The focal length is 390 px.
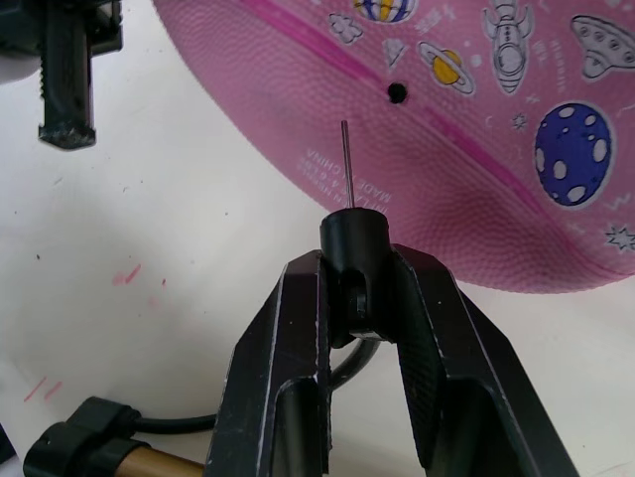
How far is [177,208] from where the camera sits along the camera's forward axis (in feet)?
0.746

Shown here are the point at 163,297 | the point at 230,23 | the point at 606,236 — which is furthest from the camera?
the point at 163,297

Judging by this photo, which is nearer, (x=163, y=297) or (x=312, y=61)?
(x=312, y=61)

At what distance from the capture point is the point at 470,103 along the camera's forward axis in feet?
0.346

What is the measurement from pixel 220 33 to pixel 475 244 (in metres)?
0.099

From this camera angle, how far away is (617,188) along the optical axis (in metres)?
0.087

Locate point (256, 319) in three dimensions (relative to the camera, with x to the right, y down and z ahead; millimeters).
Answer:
(-11, 15, 71)

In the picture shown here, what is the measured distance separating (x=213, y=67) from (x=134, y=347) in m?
0.166

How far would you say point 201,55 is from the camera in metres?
0.124

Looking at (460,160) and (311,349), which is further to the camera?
(460,160)

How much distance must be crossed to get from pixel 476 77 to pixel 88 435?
0.742 feet

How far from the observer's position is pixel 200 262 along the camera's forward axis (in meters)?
0.216

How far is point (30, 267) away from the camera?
0.832ft

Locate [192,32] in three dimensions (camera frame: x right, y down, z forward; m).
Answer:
(-0.039, -0.064, 0.122)

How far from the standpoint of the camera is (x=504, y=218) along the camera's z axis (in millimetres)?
107

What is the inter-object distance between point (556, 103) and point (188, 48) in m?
0.109

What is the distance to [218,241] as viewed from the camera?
0.705 ft
